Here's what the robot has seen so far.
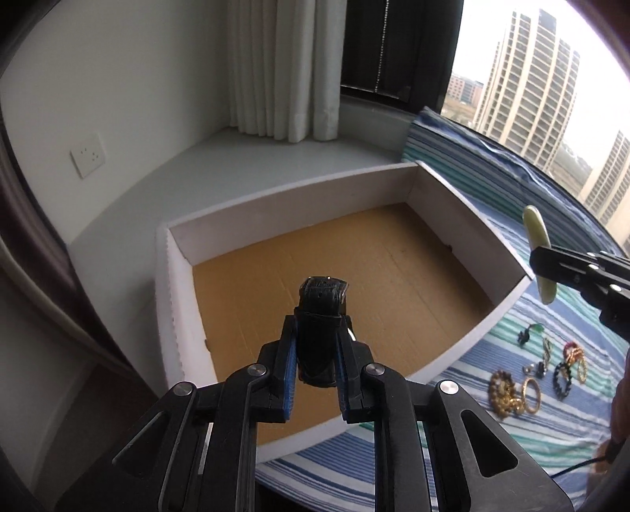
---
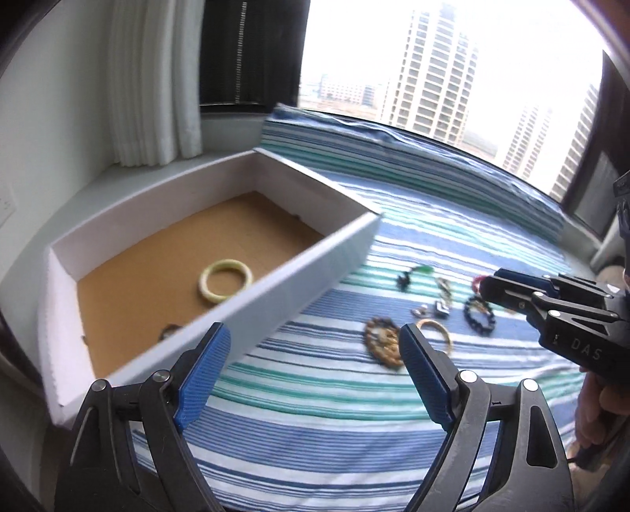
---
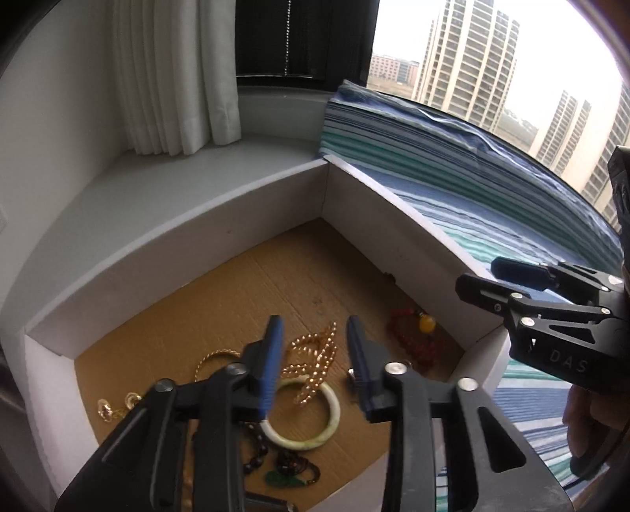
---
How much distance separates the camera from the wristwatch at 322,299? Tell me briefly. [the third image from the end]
I'd estimate 4.1 in.

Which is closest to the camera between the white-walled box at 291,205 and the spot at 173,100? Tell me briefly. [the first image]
The white-walled box at 291,205, it seems.

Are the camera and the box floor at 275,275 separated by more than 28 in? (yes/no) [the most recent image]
No.

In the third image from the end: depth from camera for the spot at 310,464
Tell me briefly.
It's roughly 8.2 in from the lens.

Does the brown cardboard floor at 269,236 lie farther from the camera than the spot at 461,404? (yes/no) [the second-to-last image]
Yes.

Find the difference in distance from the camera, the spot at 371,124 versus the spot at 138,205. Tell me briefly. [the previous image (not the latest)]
Close to 12.0 in.

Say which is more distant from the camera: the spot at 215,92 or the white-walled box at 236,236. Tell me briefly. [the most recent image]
The spot at 215,92, it's more distant.

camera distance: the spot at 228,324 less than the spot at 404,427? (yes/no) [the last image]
No.

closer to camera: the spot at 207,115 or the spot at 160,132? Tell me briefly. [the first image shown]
That would be the spot at 160,132.

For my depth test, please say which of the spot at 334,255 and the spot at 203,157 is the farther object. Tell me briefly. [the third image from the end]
The spot at 203,157 is more distant.

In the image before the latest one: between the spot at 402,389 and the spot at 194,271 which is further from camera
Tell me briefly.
The spot at 194,271 is the farther one.

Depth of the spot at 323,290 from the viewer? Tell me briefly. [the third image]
The spot at 323,290 sits about 11.3 in away.

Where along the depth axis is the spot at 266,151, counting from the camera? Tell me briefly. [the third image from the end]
The spot at 266,151 sits about 24.7 in away.

